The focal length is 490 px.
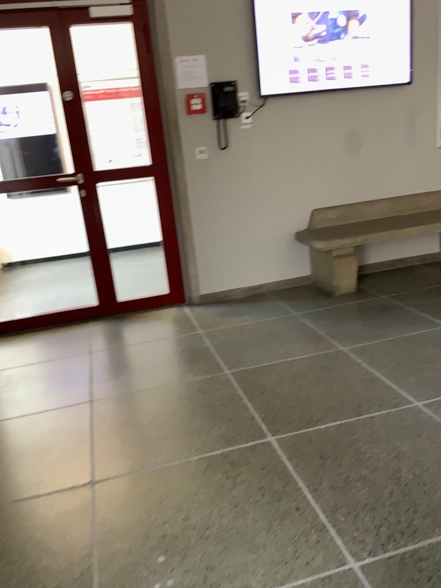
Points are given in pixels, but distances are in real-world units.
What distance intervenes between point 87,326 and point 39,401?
113 centimetres

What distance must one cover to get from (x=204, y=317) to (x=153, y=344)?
57 cm

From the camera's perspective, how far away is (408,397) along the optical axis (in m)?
2.22

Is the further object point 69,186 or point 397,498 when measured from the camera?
point 69,186

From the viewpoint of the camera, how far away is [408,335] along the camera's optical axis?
113 inches

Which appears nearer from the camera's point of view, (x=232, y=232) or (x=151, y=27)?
(x=151, y=27)

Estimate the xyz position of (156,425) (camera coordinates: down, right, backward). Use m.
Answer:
(0.62, -0.28, -2.21)

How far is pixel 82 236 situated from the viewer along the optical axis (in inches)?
144

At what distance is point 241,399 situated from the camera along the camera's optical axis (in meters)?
2.36

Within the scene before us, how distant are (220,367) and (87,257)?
5.06ft

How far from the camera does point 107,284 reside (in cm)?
376

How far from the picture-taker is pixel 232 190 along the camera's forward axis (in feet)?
12.5

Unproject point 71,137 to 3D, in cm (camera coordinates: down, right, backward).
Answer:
(-105, -104, -345)

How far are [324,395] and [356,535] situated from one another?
87 cm

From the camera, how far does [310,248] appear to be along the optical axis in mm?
3762

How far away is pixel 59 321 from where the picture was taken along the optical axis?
372 centimetres

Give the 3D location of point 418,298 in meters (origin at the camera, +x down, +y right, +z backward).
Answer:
(0.08, 1.40, -3.46)

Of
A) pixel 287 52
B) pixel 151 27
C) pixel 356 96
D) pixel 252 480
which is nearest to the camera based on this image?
pixel 252 480

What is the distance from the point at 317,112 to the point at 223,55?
2.76ft

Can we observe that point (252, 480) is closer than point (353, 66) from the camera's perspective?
Yes

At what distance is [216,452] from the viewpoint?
6.49 feet

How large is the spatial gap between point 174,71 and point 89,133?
75 cm

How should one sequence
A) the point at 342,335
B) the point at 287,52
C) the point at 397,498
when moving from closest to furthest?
the point at 397,498, the point at 342,335, the point at 287,52
